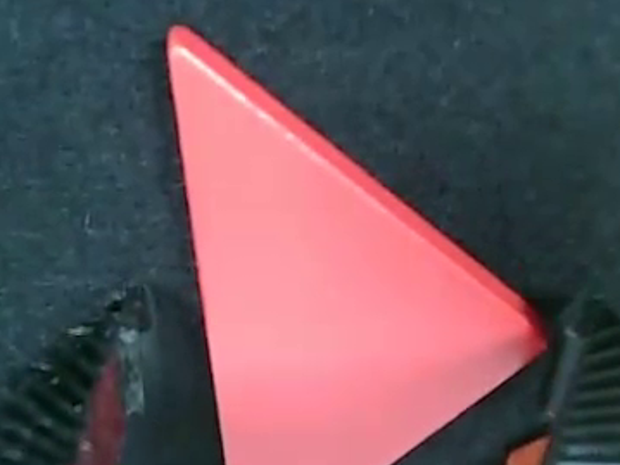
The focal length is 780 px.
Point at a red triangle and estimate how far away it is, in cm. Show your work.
Location: (328, 318)
Edges: (201, 298), (471, 259)
Size in the image = √((471 - 201)² + (298 - 259)²) = 273 px
Real size ≈ 4.0 cm
Depth = focal length · real size / size in the image = 780 · 4.0 / 273 = 11.4 cm
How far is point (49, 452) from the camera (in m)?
0.093
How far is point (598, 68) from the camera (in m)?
0.102
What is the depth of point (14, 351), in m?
0.128
